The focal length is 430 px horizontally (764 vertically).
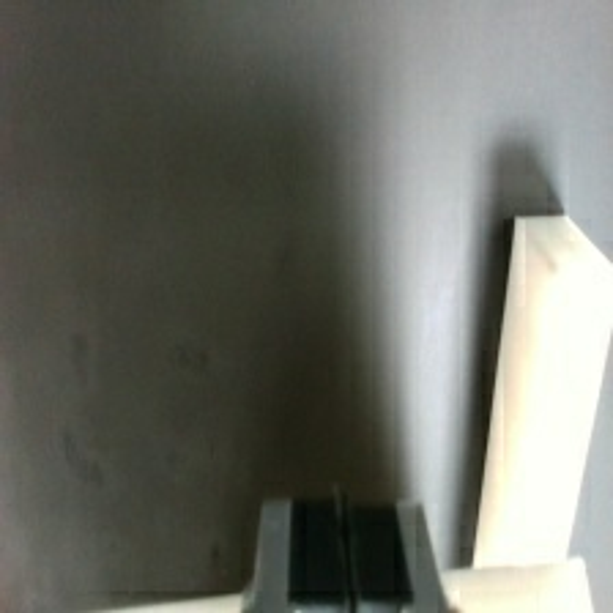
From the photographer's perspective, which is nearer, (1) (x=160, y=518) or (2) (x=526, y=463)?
(2) (x=526, y=463)

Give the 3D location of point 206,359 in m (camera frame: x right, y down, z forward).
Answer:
(-0.041, 0.013, 0.171)

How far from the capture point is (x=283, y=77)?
14.5 cm

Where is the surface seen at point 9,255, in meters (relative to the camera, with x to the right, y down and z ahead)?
(-0.108, -0.009, 0.155)

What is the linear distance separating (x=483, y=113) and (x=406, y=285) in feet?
0.144

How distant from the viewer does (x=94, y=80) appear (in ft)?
0.465

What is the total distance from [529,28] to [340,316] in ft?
0.281

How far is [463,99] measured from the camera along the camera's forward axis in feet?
0.494

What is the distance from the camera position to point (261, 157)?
0.498 feet

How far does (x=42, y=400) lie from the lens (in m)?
0.171

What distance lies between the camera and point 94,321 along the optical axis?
0.164 m

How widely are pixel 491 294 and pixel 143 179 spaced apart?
0.132 m

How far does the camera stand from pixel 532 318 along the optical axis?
0.499ft

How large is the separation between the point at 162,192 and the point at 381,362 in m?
0.091

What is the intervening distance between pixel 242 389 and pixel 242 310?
0.067ft

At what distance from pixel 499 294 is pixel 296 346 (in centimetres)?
8.0

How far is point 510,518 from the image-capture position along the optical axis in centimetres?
16.9

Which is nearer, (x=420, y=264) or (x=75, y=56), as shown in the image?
(x=75, y=56)

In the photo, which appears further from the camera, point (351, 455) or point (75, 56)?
point (351, 455)

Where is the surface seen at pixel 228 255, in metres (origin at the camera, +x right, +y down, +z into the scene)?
(-0.031, -0.010, 0.160)

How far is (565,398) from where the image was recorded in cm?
14.8
